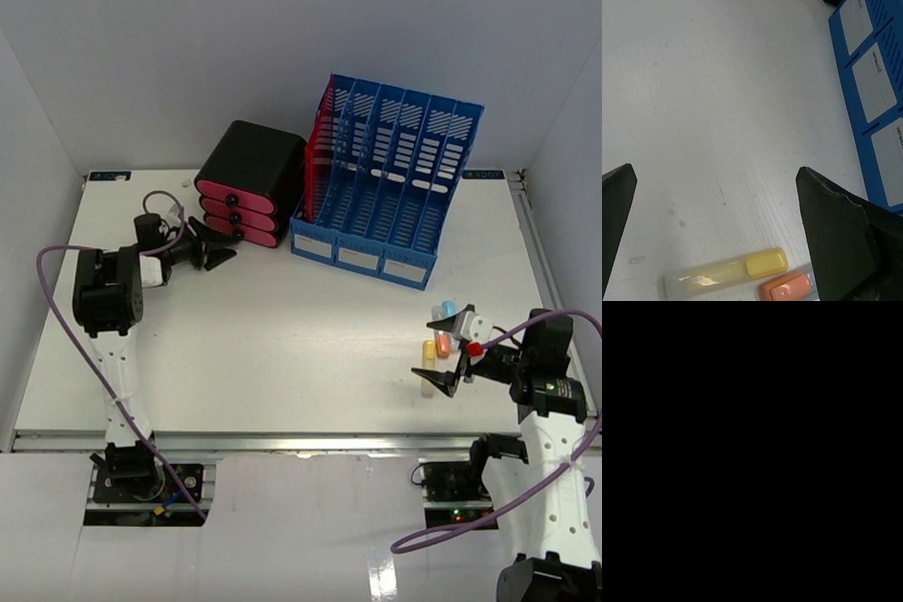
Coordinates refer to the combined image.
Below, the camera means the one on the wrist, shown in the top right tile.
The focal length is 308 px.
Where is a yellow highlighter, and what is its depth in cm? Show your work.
Position in the image: (728, 270)
Opposite edges: (664, 288), (787, 260)
Size in the image = sqrt((787 - 664)**2 + (288 - 260)**2) = 126 px
Physical size ~ 11.7 cm
Depth = focal length * physical size / size in the image = 308 * 11.7 / 126 = 28.6 cm
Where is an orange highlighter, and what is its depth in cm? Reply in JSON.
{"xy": [785, 289], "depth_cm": 28.2}
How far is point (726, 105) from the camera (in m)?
0.369
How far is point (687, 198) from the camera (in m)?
0.311
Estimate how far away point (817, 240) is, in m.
0.119
